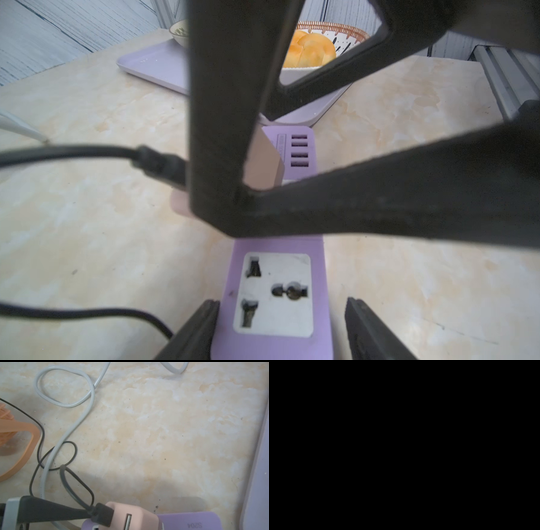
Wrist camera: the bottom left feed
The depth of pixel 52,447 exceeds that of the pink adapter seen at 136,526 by 12 centimeters.
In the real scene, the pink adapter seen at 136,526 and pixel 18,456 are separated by 24 centimeters, point to point.
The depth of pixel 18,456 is 21 centimeters.
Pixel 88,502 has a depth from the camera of 17 centimeters.
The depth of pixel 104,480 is 18 centimeters.
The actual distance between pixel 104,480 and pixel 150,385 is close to 19 centimeters.
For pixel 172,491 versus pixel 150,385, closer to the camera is pixel 172,491.
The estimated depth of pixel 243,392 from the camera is 23 centimeters.
